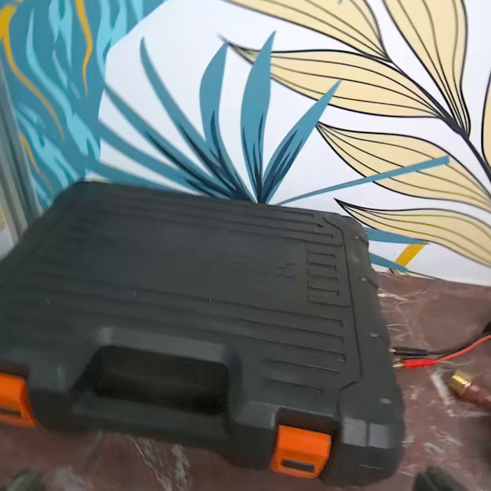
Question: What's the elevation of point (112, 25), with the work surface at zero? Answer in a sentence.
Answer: Its height is 23.3 centimetres.

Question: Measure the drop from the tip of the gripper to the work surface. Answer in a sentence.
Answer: I'd estimate 21.7 centimetres.

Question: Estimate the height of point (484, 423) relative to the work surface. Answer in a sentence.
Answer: Its height is 0.0 centimetres.

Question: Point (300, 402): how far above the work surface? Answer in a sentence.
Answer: Its height is 7.8 centimetres.

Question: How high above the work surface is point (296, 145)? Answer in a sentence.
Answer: Its height is 13.7 centimetres.

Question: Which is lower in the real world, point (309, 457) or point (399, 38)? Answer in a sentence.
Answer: It's point (309, 457).

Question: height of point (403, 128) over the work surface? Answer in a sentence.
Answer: Its height is 16.7 centimetres.

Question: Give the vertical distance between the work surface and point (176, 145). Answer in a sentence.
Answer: Its height is 12.1 centimetres.

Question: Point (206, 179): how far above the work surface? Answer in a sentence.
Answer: It's 8.5 centimetres up.

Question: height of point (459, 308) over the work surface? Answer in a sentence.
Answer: Its height is 0.0 centimetres.

